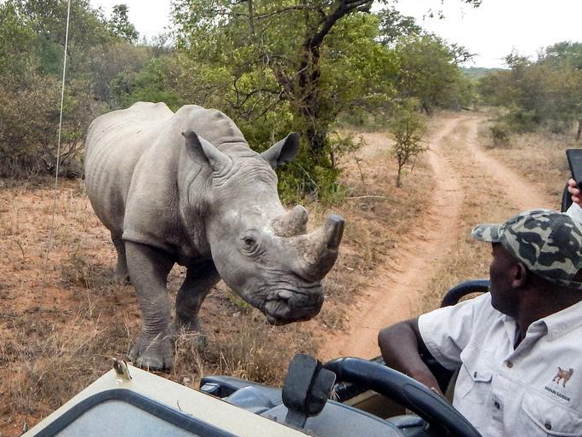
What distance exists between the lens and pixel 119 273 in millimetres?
6515

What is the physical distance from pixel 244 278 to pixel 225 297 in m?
2.76

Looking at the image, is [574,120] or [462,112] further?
[462,112]

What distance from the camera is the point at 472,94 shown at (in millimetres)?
50339

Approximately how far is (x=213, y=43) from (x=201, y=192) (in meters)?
6.45

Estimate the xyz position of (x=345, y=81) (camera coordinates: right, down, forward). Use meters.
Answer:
(0.92, -2.30, 11.24)

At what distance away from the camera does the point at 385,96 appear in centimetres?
1198

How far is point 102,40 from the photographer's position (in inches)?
556

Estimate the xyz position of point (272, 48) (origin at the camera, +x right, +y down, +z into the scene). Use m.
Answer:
(-0.29, -2.69, 10.60)

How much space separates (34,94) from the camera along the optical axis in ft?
33.8

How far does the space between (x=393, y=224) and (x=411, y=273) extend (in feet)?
8.82

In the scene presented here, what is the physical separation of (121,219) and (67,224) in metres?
2.84

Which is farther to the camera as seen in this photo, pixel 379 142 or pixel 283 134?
pixel 379 142

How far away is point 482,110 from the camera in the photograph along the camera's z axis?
168ft

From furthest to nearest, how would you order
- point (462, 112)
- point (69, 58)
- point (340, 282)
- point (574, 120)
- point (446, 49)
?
point (462, 112) > point (446, 49) > point (574, 120) > point (69, 58) > point (340, 282)

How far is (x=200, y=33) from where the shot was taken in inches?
412

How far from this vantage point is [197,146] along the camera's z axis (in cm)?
430

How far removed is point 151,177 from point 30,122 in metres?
6.37

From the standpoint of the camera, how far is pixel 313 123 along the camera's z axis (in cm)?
1101

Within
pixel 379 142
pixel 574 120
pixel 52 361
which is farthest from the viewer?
pixel 574 120

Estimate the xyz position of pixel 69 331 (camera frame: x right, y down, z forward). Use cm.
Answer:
(-163, 83, 490)

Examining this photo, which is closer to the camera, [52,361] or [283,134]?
[52,361]

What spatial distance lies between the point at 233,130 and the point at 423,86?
1461 centimetres
